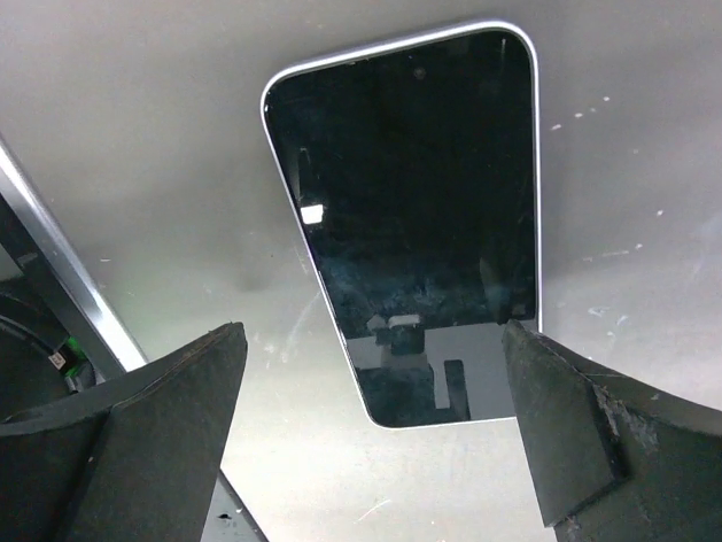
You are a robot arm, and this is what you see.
**Question:** Point <669, 69> or point <70, 244>, farther from camera?
**Answer:** point <70, 244>

**Question:** need distance point <432, 179> to point <217, 402>
**Answer:** 86 mm

**Question:** Give me the range from the camera to point <41, 161>.
**Answer:** 139 mm

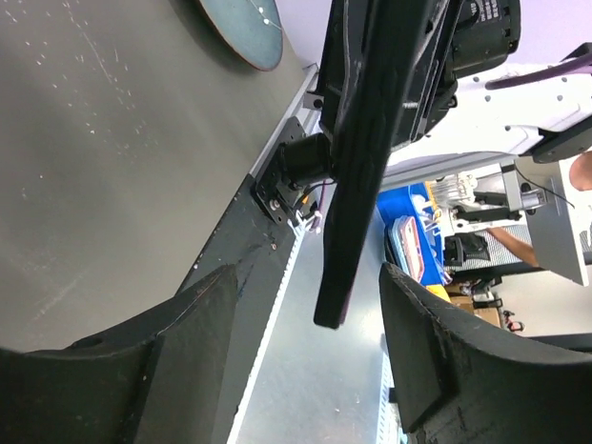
**Question:** Point <381, 228> or point <94, 211>, farther from camera?
**Answer:** point <381, 228>

**Question:** need distance point <488, 283> to point <286, 99>
**Answer:** 5548 mm

**Question:** Give me the range from the camera to point <132, 268>.
**Answer:** 282 mm

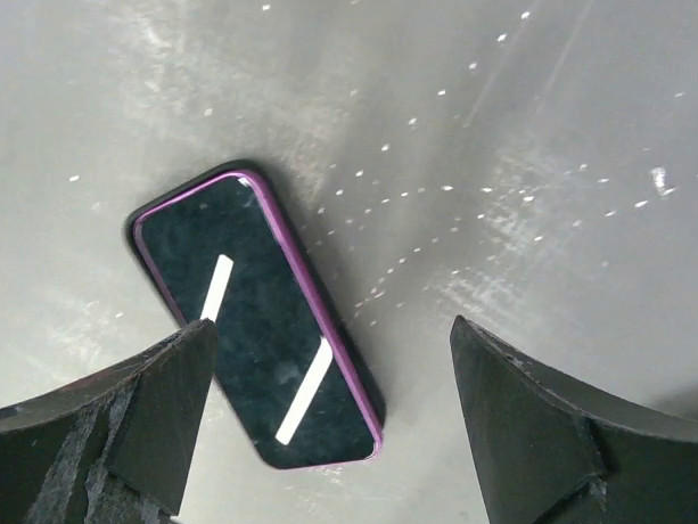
**Question:** need distance point <54, 145> to point <325, 244>
**Answer:** 136 mm

**Question:** Give me the range from the camera to point <39, 480>.
**Answer:** 60 mm

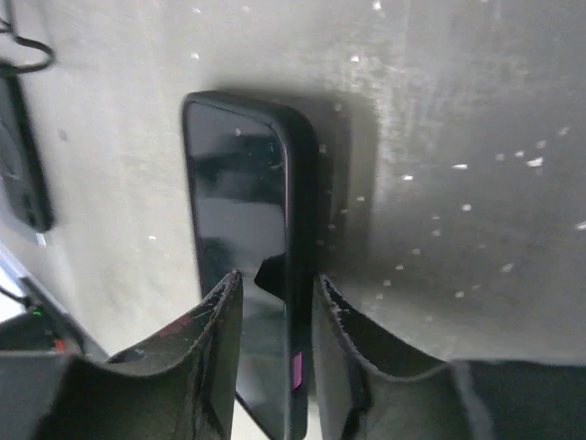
**Question:** need distance point <464, 306> to point <339, 166>
**Answer:** 58 mm

**Question:** Give me the range from the camera to point <264, 299>.
**Answer:** 154 mm

